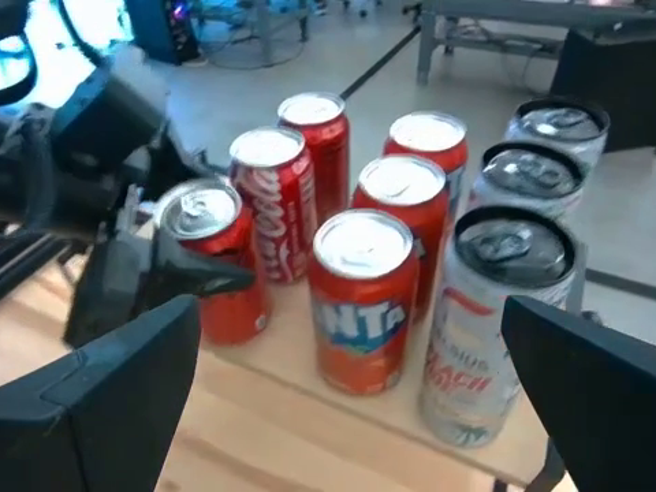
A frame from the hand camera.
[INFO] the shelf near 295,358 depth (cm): 34.3
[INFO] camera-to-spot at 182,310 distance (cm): 9.5
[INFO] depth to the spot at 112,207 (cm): 24.2
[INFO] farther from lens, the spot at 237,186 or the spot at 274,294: spot at 274,294
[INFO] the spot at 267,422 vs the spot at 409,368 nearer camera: spot at 409,368
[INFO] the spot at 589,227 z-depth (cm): 184.8
